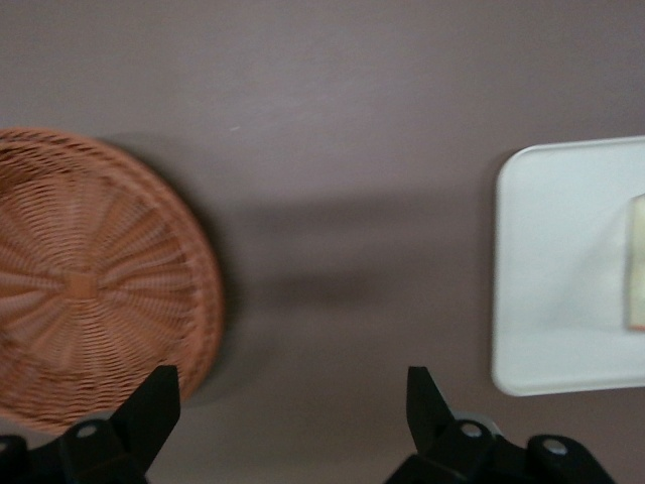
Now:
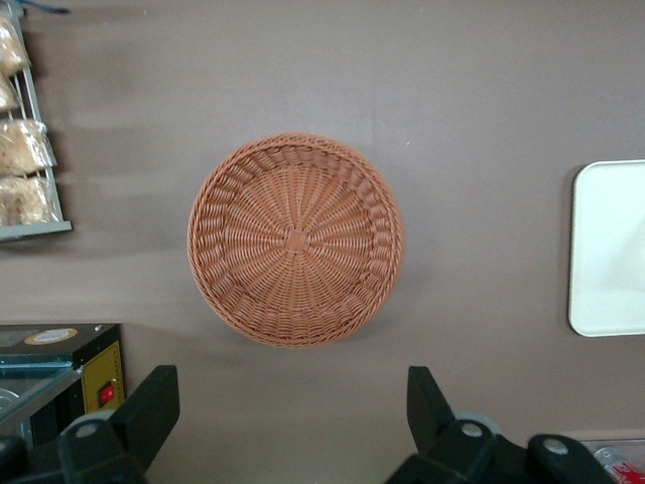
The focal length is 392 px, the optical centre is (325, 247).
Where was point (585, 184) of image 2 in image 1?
[514, 179]
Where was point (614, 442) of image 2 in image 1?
out of view
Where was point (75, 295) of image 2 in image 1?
out of view
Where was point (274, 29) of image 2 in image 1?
out of view
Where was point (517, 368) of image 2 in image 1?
hidden
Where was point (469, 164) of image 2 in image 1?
[333, 157]
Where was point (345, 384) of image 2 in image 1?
[191, 461]
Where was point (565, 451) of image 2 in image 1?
on the gripper
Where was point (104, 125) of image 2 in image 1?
out of view
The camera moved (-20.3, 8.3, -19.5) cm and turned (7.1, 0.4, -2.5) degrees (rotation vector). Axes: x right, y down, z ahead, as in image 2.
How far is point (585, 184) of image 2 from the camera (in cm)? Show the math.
Same point in image 1: (514, 179)
Lens distortion: small
Corrected for the turn = (514, 179) rotated by (-7.1, -0.4, 2.5) degrees = (510, 236)
Parallax in x = 510 - 585 = -75 px
Pixels from centre = 510 - 325 = 185 px
Depth = (focal length · move right - pixels from centre · move ahead) / parallax = (392 · (-20.3) - 185 · (-19.5)) / (-75) = (-7957.6 - (-3607.5)) / (-75) = -4350.1 / (-75) = 58.0 cm
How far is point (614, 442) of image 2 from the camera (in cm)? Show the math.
Same point in image 1: out of view, so can't triangulate
Estimated depth ≈ 63.1 cm
